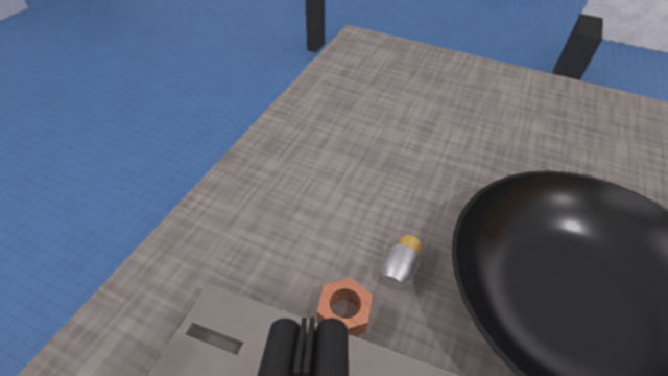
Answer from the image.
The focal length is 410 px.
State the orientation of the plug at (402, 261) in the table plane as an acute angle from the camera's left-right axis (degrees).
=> 62
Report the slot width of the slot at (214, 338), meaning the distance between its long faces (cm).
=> 0.8
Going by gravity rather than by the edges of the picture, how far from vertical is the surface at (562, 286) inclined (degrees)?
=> 90
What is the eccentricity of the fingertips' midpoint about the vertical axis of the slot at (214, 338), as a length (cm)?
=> 7.7
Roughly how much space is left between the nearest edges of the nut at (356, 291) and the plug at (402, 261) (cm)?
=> 1.7
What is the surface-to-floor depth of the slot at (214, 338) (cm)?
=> 1.0
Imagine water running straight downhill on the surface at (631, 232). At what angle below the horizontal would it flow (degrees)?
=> 43
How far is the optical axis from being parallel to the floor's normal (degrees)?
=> 42
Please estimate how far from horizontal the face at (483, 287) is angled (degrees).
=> 33
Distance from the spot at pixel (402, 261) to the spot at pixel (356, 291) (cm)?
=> 3.7
